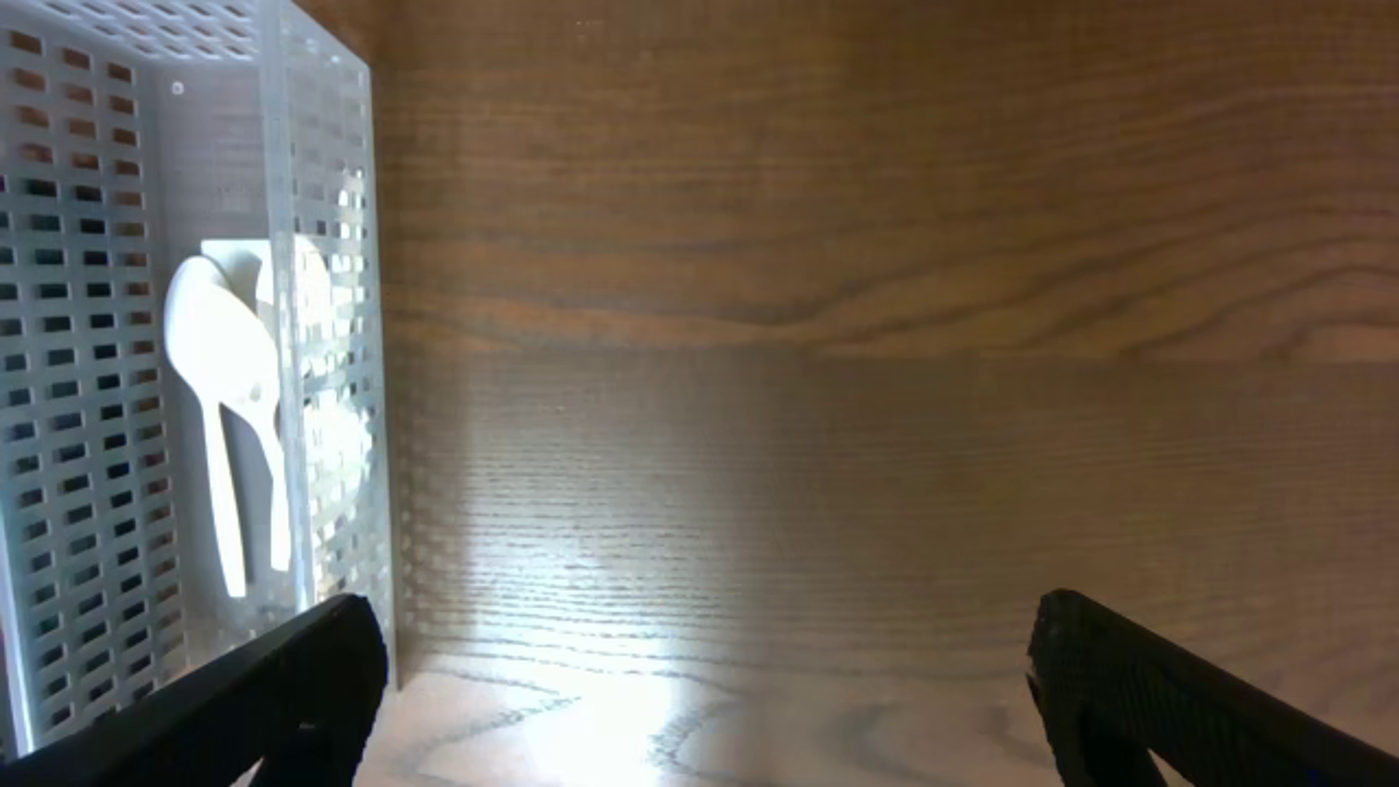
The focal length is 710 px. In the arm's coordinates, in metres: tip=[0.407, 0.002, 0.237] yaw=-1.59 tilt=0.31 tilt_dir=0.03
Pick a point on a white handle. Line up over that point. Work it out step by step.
White handle: at (221, 477)
Where the gripper would land: (702, 401)
Offset right in the picture ≈ -0.236 m
Offset up in the picture ≈ -0.040 m
Picture right, in the arm's axes = (cos(yaw), sin(yaw)) = (cos(-1.59), sin(-1.59)) = (-0.019, -1.000)
Picture up, in the arm's axes = (-sin(yaw), cos(yaw)) = (1.000, -0.019)
Move = offset right × picture right + offset up × picture up = -0.236 × (-0.019, -1.000) + (-0.040) × (1.000, -0.019) = (-0.036, 0.237) m
Target = tip + move = (0.407, 0.002) + (-0.036, 0.237) = (0.371, 0.239) m
Distance to move = √((-0.036)² + 0.237²) = 0.240 m
Lined up to begin with (within 0.02 m)? 0.240 ≥ 0.02, so no
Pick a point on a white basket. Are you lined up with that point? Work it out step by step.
White basket: at (186, 132)
Where the gripper would land: (702, 401)
Offset right in the picture ≈ -0.241 m
Offset up in the picture ≈ 0.124 m
Picture right, in the arm's axes = (cos(yaw), sin(yaw)) = (cos(-1.59), sin(-1.59)) = (-0.019, -1.000)
Picture up, in the arm's axes = (-sin(yaw), cos(yaw)) = (1.000, -0.019)
Move = offset right × picture right + offset up × picture up = -0.241 × (-0.019, -1.000) + 0.124 × (1.000, -0.019) = (0.129, 0.239) m
Target = tip + move = (0.407, 0.002) + (0.129, 0.239) = (0.536, 0.241) m
Distance to move = √(0.129² + 0.239²) = 0.272 m
Lined up (within 0.02 m)? 0.272 ≥ 0.02, so no
